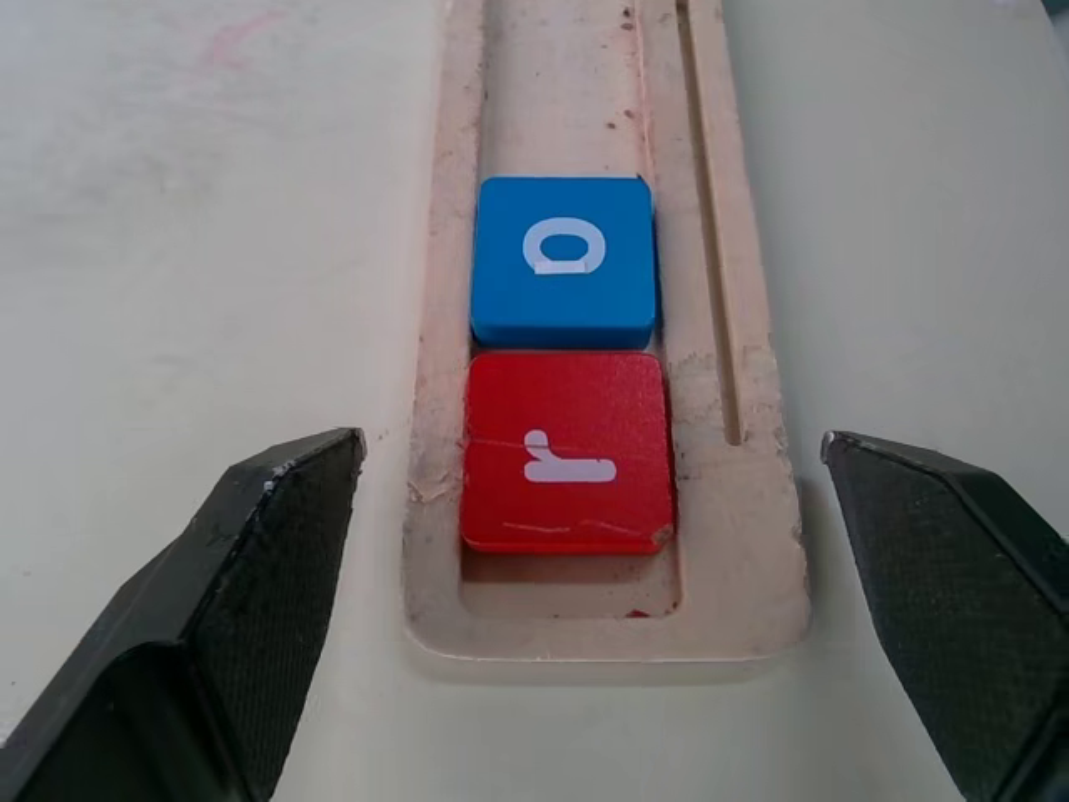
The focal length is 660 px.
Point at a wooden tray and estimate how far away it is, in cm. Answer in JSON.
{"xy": [558, 87], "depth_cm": 14.4}
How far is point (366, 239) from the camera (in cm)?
13.0
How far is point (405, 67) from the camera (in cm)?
14.7
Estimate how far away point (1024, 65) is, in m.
0.14
